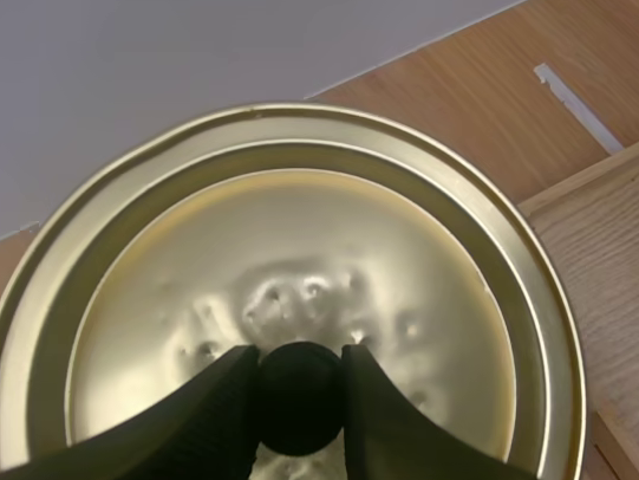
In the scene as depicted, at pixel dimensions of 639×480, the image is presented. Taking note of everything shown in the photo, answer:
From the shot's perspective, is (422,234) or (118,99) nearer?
(422,234)

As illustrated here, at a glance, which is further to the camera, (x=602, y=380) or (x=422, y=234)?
(x=602, y=380)

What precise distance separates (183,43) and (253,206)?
0.230 metres

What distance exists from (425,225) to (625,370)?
0.548ft

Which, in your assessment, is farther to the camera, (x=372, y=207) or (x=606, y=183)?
(x=606, y=183)

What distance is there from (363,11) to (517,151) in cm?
15.1

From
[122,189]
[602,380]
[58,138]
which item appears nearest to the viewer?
[122,189]

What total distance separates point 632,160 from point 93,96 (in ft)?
1.163

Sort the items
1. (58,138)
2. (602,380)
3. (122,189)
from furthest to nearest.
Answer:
(58,138)
(602,380)
(122,189)

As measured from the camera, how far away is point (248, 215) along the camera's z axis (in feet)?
0.522

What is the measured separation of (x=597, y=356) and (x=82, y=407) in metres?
0.245

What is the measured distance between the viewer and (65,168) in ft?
1.001

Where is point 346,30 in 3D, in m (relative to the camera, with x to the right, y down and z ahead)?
(0.020, -0.152, 0.334)

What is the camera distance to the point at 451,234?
0.160 m

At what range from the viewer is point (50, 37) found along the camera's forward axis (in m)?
0.345

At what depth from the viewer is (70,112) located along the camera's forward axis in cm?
32.0

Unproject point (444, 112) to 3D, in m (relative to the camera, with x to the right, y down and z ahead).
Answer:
(0.088, -0.089, 0.320)

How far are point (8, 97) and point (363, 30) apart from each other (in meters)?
0.250

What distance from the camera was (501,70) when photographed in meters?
0.330

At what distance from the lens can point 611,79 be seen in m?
0.319

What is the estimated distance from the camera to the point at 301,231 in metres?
0.158

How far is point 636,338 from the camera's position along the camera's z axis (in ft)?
0.790

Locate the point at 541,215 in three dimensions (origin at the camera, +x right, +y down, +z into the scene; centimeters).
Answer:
(13.6, -1.5, 27.3)
